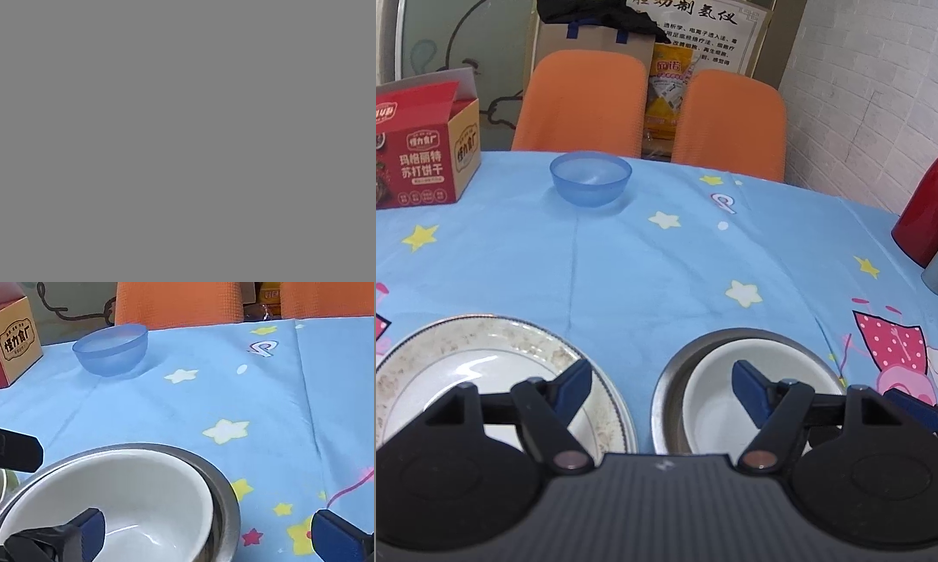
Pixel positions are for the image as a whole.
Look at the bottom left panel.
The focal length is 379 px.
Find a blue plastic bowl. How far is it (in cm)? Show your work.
Pixel: (111, 350)
Edges: (78, 361), (148, 342)
Apparent size = sqrt((148 - 78)**2 + (361 - 342)**2) = 73 px
Physical size ~ 8.9 cm
Distance = focal length * physical size / apparent size = 379 * 8.9 / 73 = 46.2 cm
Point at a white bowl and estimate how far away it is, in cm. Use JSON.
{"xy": [140, 495], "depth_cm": 20.4}
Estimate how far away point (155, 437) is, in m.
0.326
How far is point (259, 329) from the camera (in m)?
0.531
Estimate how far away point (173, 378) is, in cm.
42.7
